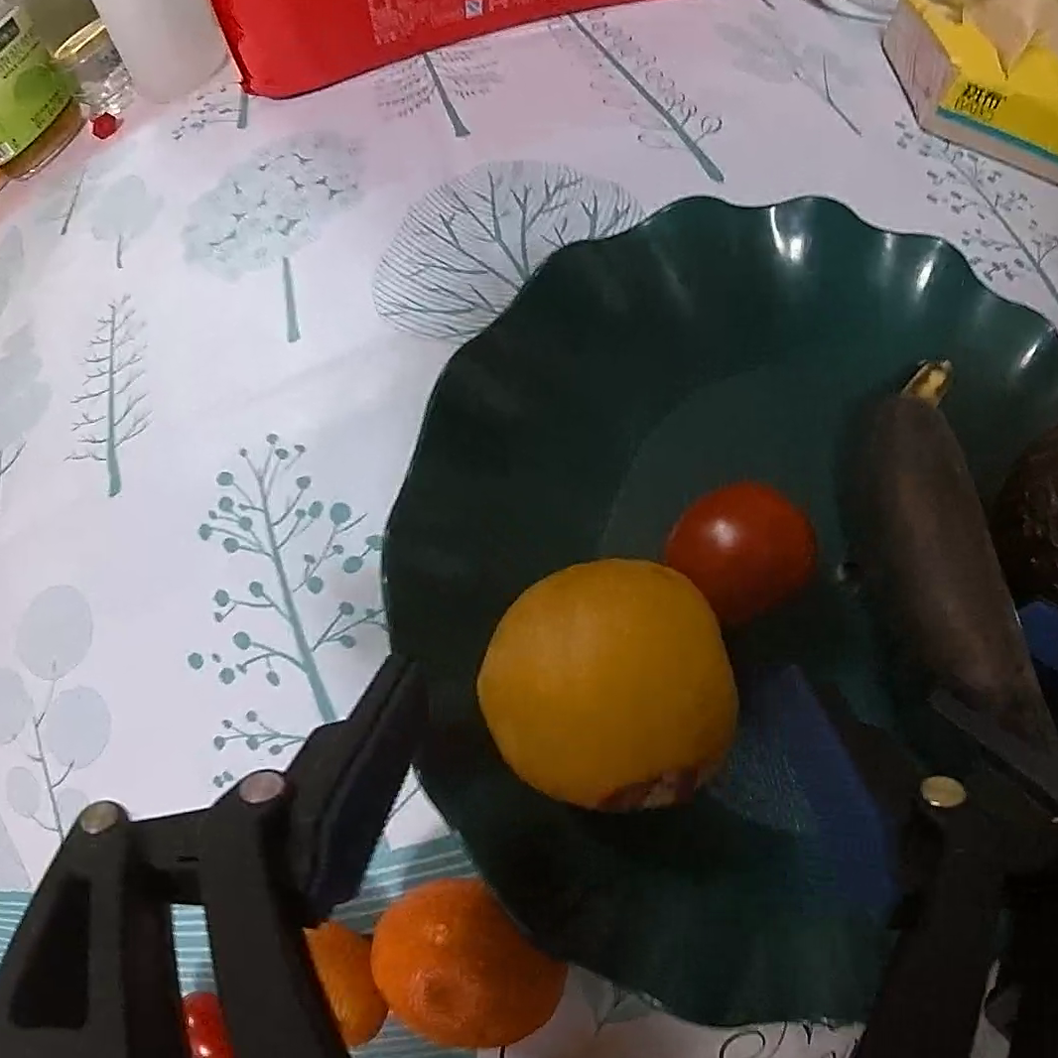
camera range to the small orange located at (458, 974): 10.0 cm.
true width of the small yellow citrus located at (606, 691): 4.9 cm.
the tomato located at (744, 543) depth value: 13.5 cm.
